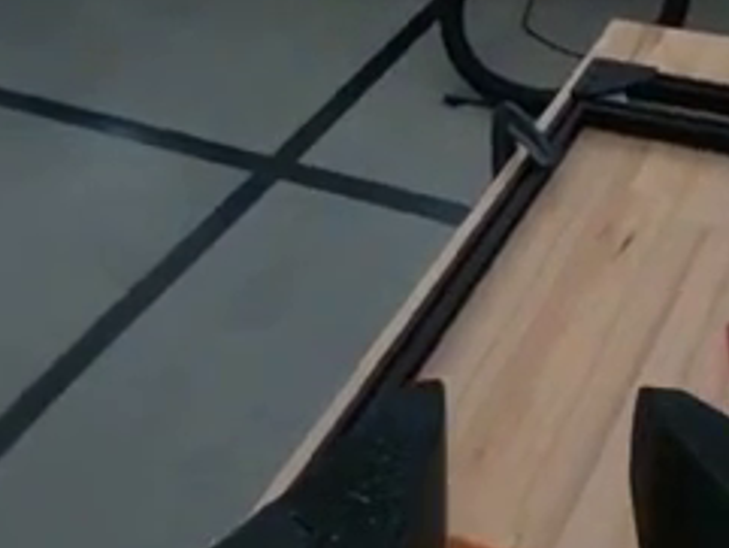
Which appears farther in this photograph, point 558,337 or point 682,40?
point 682,40

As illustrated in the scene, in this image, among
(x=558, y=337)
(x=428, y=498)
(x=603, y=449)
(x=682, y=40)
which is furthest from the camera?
(x=682, y=40)

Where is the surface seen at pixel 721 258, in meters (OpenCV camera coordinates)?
(0.263, -0.011, 0.698)

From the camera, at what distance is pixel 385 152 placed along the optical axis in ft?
8.200

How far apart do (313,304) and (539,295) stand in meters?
1.419

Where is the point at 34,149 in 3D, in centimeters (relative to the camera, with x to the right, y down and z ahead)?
(-87.9, -33.5, 273.0)

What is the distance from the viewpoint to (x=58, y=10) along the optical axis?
3415mm

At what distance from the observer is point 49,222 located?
2454 millimetres

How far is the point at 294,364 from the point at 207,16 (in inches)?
65.78

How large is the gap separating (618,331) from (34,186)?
220.1 cm

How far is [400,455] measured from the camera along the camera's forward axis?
0.085 m

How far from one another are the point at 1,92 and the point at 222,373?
4.970ft

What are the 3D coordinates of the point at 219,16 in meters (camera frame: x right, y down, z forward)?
(-0.462, -0.834, 3.225)

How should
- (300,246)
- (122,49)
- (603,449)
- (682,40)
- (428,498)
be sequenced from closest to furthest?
1. (428,498)
2. (603,449)
3. (682,40)
4. (300,246)
5. (122,49)

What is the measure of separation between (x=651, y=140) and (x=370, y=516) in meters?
0.801

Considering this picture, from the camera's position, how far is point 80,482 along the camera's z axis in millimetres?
1808

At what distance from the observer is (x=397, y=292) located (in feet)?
6.852

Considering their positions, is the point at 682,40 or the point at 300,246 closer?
the point at 682,40

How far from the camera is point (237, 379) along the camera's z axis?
6.417 feet

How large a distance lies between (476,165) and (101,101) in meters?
1.161

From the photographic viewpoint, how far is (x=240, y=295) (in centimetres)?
215.1

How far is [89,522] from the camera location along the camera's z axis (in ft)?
5.702

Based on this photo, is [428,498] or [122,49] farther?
[122,49]
